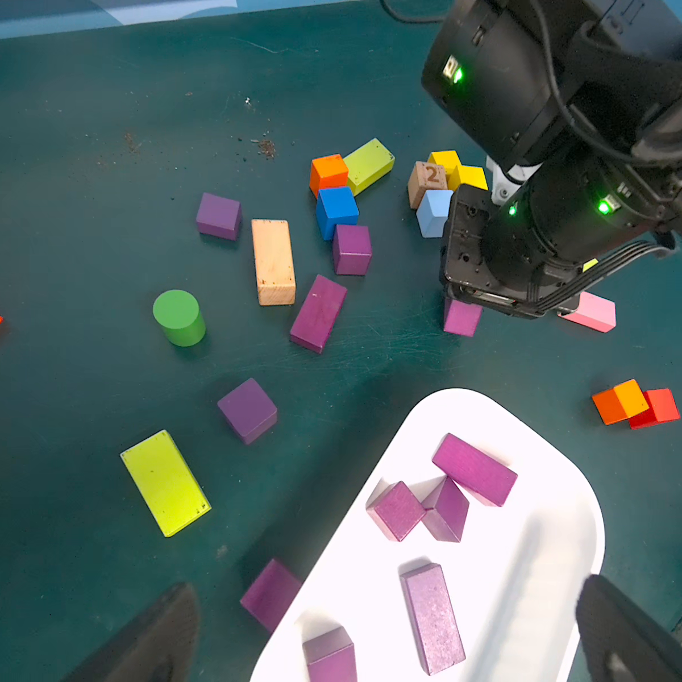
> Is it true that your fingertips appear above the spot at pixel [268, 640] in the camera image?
Yes.
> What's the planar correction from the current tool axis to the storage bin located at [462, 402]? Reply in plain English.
The alignment correction needed for the storage bin located at [462, 402] in the gripper's frame is 5.5 centimeters right and 5.7 centimeters down.
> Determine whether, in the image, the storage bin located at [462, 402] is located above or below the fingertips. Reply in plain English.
In the image, the storage bin located at [462, 402] is above the fingertips.
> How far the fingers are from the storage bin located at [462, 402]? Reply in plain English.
Distance from the claw tips to the storage bin located at [462, 402] is estimated at 19.1 centimeters.
